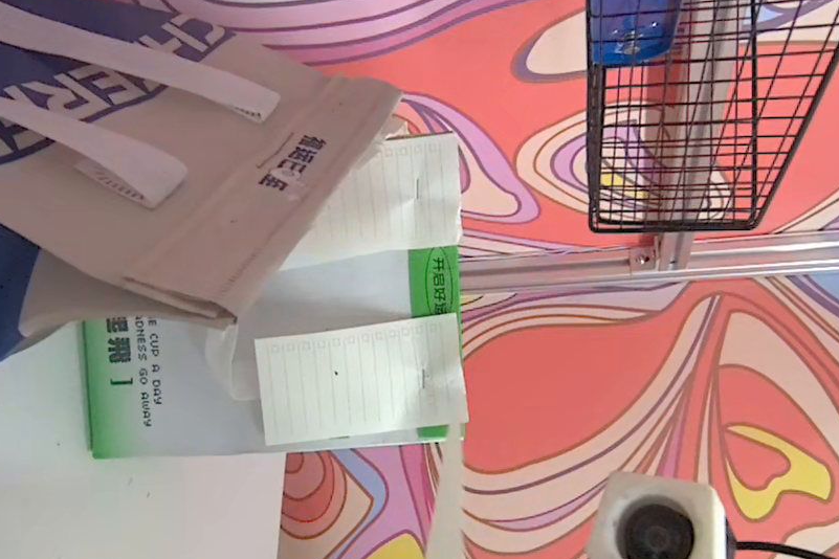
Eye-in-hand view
10 cm wide hole, the lined receipt near (372, 379) pass or not
Yes.

Estimate the actual length of the lined receipt near (372, 379). Use centimeters.
13.7 cm, roughly.

The white receipt near (393, 204) — depth in centimeters?
That's 48.0 cm.

Which lies at a shorter distance from the camera: the lined receipt near (372, 379) or the blue-white bag near (134, 152)?
The blue-white bag is the nearer one.

